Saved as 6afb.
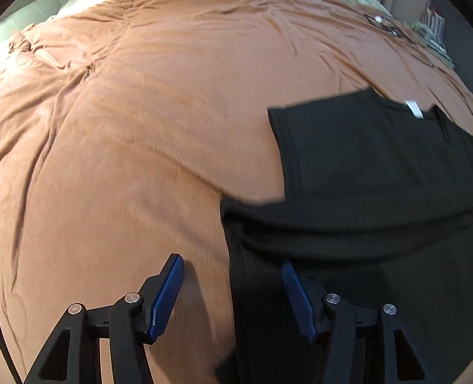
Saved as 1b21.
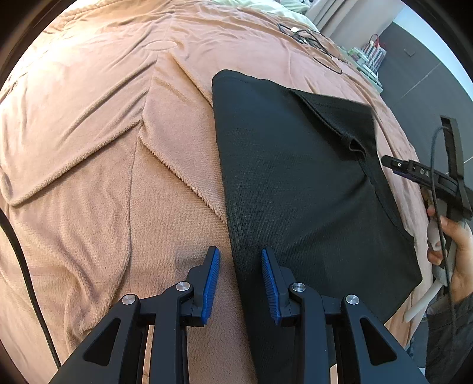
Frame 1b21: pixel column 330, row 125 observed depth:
0.192 m
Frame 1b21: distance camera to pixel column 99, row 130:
0.114 m
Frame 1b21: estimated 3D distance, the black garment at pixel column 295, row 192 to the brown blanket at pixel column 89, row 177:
0.167 m
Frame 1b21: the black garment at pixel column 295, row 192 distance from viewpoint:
0.147 m
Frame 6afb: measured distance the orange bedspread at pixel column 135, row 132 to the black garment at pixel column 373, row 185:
0.205 m
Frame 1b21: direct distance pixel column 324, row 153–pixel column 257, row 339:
0.188 m
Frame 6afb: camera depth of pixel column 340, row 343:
0.047 m
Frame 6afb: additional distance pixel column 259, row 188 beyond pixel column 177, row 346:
0.046 m
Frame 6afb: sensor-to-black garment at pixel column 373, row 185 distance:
0.136 m
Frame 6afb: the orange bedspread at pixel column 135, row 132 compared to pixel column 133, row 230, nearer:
pixel column 133, row 230
